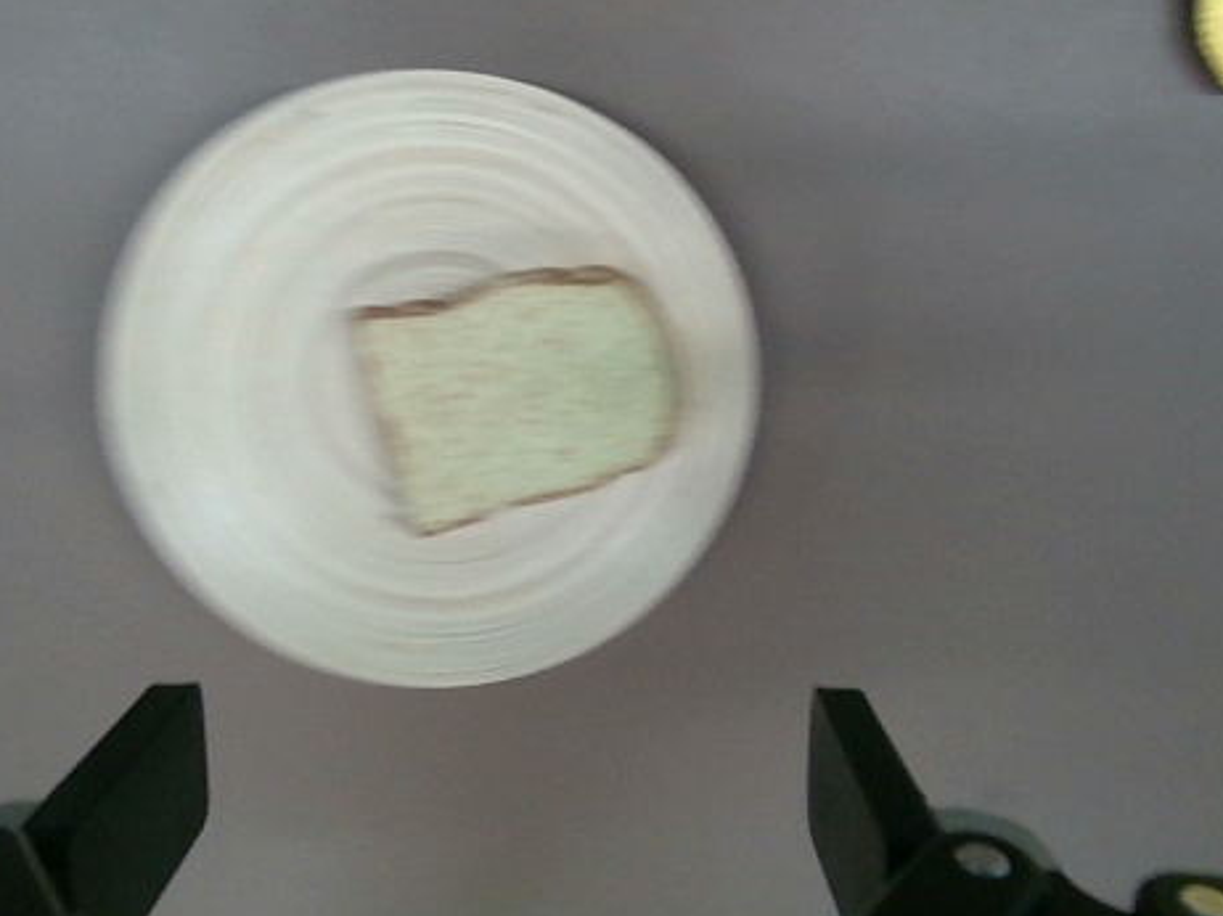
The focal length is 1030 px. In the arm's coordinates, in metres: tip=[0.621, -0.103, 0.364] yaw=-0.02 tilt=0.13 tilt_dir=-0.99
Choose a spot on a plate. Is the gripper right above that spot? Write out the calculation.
Plate: pixel (385, 189)
Where the gripper would land: (499, 355)
Offset right in the image: about -0.052 m
Offset up in the image: about 0.082 m
Image right, in the arm's axes = (cos(yaw), sin(yaw)) = (cos(-0.02), sin(-0.02)) = (1.000, -0.020)
Image up, in the arm's axes = (-sin(yaw), cos(yaw)) = (0.020, 1.000)
Move = offset right * image right + offset up * image up = -0.052 * (1.000, -0.020) + 0.082 * (0.020, 1.000) = (-0.050, 0.083) m
Goal = tip + move = (0.621, -0.103) + (-0.050, 0.083) = (0.571, -0.020) m
Distance to move = sqrt((-0.050)^2 + 0.083^2) = 0.097 m
Lined up (within 0.02 m)? 0.097 >= 0.02, so no
